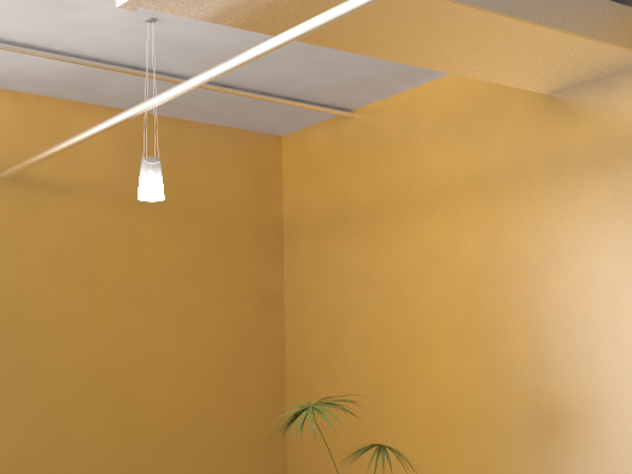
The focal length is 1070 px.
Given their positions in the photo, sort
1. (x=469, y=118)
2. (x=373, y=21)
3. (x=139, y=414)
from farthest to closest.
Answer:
(x=139, y=414), (x=469, y=118), (x=373, y=21)

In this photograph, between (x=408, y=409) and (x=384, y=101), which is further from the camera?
(x=384, y=101)

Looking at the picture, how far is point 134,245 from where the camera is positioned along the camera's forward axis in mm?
9394

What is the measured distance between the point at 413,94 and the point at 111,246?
9.38 feet

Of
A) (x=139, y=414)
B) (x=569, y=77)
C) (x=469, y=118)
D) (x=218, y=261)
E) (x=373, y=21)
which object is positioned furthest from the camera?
(x=218, y=261)

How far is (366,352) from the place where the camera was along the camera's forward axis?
9.17m

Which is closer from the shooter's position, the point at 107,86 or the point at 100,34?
the point at 100,34

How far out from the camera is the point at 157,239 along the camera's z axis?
9.53 meters

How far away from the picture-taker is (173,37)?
7737 mm

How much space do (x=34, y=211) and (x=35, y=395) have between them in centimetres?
148

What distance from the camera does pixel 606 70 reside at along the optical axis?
7172mm

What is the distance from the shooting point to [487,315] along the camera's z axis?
8021mm

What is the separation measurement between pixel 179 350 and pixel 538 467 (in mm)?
3498

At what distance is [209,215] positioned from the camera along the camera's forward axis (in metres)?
9.88

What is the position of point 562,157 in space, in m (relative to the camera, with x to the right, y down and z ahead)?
(1.76, -0.57, 7.55)

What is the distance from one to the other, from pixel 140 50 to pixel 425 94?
7.65 ft

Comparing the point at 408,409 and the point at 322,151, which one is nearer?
the point at 408,409

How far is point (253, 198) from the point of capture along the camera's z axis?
10196mm

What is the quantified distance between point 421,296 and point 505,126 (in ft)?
5.14

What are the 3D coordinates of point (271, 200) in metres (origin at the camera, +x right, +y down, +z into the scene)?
(-0.41, -0.34, 10.31)

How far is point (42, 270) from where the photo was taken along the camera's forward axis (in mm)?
8873

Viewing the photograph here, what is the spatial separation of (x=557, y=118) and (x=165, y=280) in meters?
3.80

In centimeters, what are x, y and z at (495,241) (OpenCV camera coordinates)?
(136, 4, 803)
